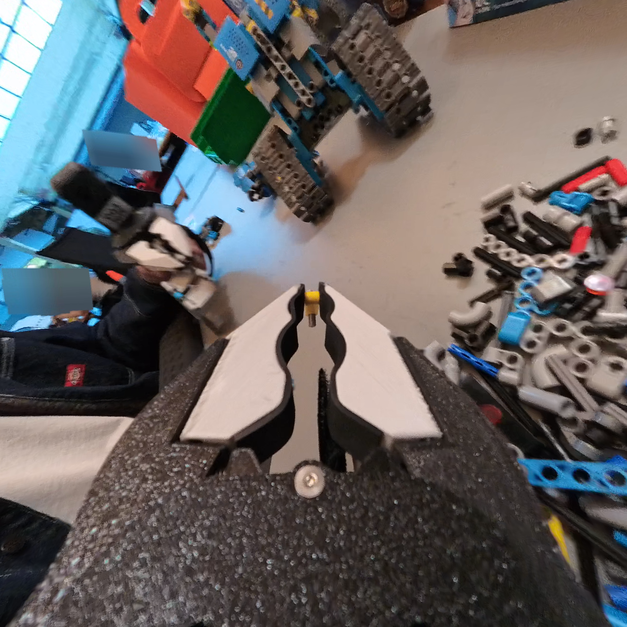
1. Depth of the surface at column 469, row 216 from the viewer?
17.4 cm.
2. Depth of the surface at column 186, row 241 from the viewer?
31.2 cm.
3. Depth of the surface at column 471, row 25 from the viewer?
24.1 cm.
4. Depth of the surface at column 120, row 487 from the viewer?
5.4 cm.
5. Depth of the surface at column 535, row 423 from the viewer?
10.9 cm.
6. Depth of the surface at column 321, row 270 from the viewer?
26.1 cm.
